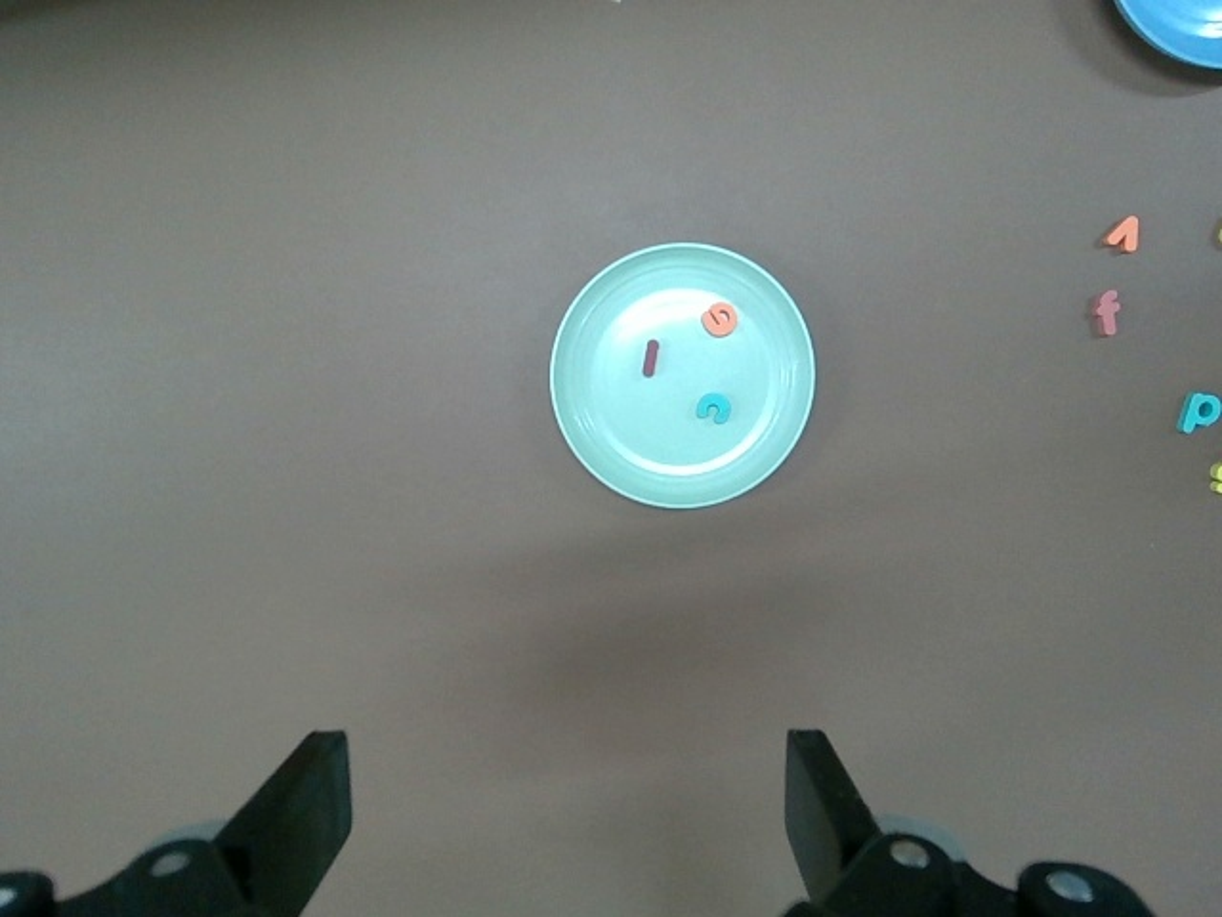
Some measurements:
Q1. I need the width of the mint-green plate at (638, 428).
[a] 9.2 cm
[b] 19.6 cm
A1. b

